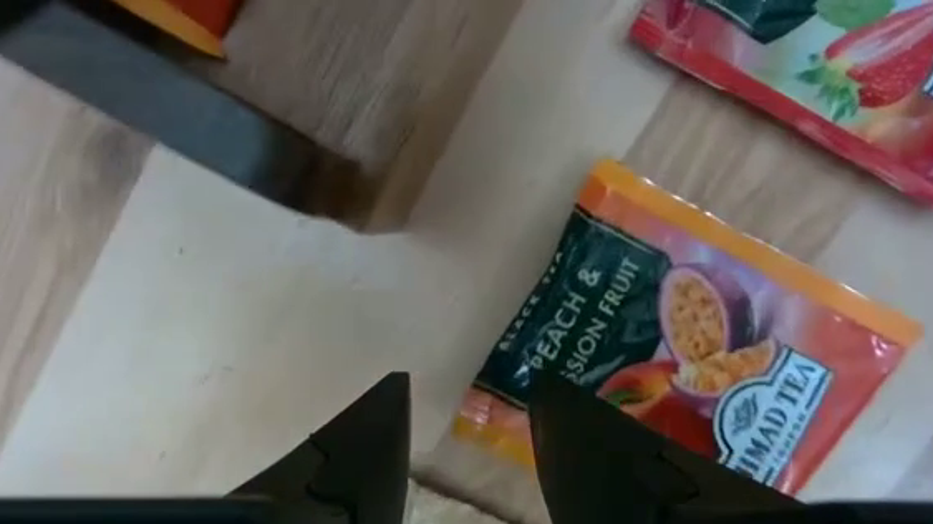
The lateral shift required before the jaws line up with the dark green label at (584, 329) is 2.4 cm to the right.
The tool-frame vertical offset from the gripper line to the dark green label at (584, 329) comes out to 1.1 cm up.
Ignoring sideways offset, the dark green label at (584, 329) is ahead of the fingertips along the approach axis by 0.9 cm.
